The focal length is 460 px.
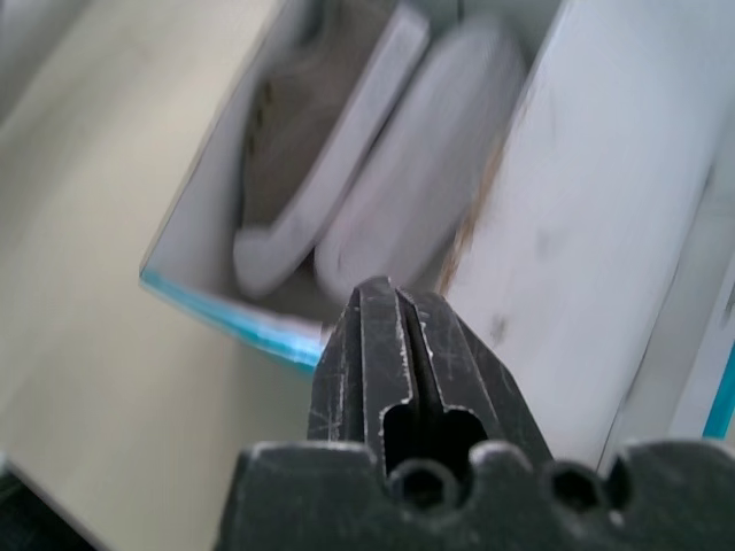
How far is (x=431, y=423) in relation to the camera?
0.062 meters

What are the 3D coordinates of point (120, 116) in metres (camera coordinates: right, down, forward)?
(-0.168, -0.110, 0.314)

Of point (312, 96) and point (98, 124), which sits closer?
point (312, 96)

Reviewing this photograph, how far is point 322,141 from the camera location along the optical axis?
201 mm

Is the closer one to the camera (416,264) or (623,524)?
(623,524)

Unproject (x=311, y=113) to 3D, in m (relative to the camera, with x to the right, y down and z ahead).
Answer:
(-0.022, -0.071, 0.200)

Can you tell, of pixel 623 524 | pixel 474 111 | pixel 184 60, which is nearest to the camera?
pixel 623 524

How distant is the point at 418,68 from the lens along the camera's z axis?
192 mm

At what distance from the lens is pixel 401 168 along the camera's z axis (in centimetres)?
19.5

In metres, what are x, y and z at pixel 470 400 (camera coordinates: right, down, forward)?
(0.014, 0.017, 0.061)

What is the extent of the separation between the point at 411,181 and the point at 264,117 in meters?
0.074

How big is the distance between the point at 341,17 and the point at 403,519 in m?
0.213

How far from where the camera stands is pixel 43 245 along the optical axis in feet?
0.992

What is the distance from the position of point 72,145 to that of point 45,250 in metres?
0.079

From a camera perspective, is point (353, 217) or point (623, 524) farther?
point (353, 217)

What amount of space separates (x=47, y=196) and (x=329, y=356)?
1.081 ft

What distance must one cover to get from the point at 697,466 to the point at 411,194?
0.156 metres

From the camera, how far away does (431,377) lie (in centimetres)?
6.4

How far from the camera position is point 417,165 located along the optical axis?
0.639ft

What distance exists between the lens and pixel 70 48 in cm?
34.8

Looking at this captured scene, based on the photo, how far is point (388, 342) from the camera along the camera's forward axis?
0.068m

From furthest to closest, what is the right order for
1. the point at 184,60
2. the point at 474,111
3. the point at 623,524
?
1. the point at 184,60
2. the point at 474,111
3. the point at 623,524
